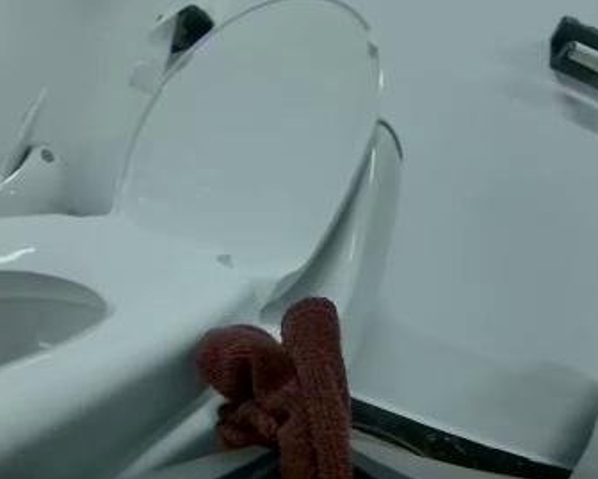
Compare the depth of the spot at (506, 414) and the spot at (321, 66). Which is farther? Use a full sentence.
Depth comparison of the spot at (506, 414) and the spot at (321, 66): the farther is the spot at (506, 414).
Where in the image do you see the cloth, and how far from the camera (in centimeters)?
(307, 428), 6.9 cm
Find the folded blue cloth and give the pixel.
I don't see the folded blue cloth anywhere in the frame.
